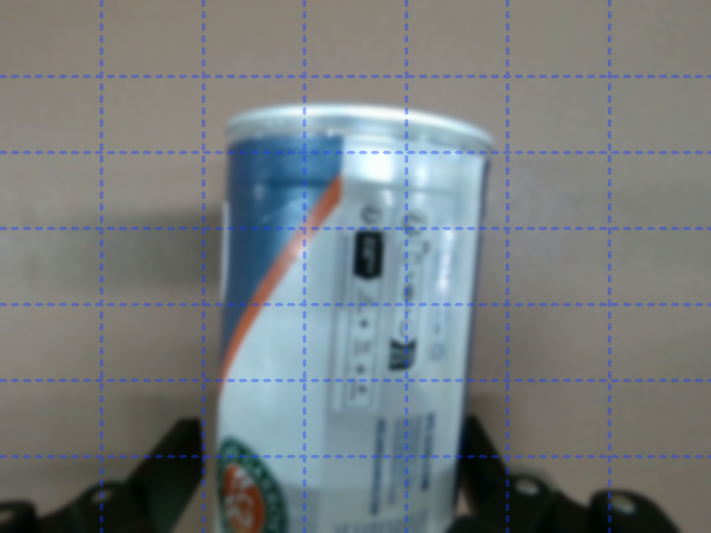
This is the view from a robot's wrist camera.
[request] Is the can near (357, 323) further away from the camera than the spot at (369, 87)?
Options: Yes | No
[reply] No
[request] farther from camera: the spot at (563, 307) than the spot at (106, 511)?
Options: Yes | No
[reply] Yes
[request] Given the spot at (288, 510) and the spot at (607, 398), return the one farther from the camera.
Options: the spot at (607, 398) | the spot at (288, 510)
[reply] the spot at (607, 398)
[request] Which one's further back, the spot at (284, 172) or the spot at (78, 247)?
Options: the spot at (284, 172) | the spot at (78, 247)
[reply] the spot at (78, 247)
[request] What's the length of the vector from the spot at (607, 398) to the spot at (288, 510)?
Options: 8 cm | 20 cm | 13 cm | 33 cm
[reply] 13 cm
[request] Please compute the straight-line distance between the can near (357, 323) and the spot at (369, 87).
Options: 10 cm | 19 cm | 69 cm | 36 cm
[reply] 10 cm
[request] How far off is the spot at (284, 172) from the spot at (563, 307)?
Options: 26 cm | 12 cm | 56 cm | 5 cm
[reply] 12 cm
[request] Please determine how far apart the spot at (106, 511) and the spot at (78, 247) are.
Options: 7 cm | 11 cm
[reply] 11 cm
